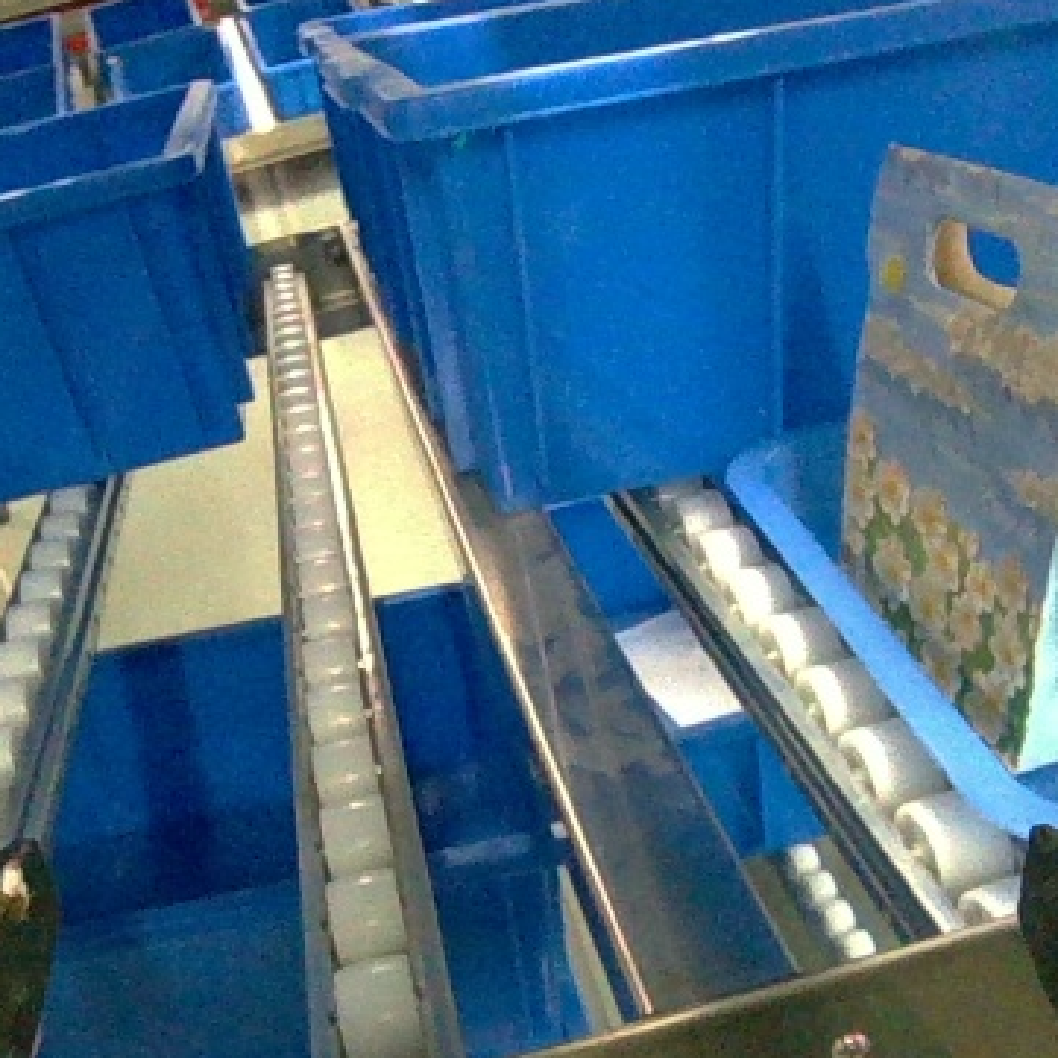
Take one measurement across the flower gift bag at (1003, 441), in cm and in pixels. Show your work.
Actual size ≈ 16.7 cm
Edges: (975, 166), (1036, 766)
Size in the image = √((1036 − 975)² + (766 − 166)²) = 603 px
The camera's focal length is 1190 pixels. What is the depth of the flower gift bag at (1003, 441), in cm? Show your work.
Depth = focal length × actual size ÷ size in the image = 1190 × 16.7 ÷ 603 = 33.0 cm
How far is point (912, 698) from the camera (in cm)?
33.6
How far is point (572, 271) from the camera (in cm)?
44.6
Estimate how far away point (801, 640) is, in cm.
41.9
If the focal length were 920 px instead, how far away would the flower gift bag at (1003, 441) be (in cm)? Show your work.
Depth = focal length × actual size ÷ size in the image = 920 × 16.7 ÷ 603 = 25.5 cm
